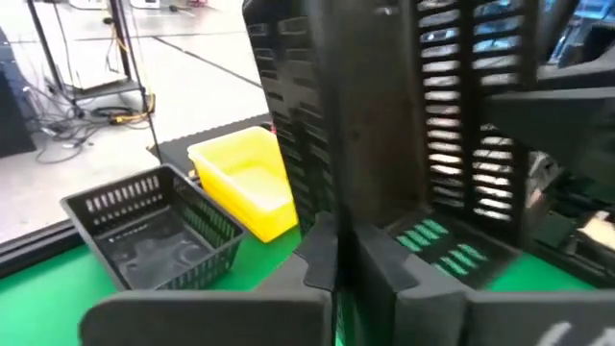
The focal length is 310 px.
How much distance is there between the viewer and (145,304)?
35 mm

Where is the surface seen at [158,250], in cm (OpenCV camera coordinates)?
(-15.9, 7.7, 32.3)

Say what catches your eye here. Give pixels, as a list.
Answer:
- black basket (331, 208)

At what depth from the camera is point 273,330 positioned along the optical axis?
3.6 centimetres

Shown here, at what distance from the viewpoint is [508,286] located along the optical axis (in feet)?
1.115

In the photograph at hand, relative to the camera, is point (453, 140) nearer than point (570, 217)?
Yes

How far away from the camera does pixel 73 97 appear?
2.387 metres

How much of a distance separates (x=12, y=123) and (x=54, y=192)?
0.587m

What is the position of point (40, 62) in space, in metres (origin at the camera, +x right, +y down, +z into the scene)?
(-2.292, -0.964, 2.619)

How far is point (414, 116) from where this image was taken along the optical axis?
0.175 metres

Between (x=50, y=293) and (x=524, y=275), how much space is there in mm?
486

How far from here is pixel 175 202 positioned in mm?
370

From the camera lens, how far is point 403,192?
18.7cm

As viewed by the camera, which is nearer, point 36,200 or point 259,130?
point 259,130

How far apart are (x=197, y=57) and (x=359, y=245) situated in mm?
4518

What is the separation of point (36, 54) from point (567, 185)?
3.650 meters

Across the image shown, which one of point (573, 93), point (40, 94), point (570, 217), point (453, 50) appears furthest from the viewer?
point (40, 94)

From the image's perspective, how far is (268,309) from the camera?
0.116 feet
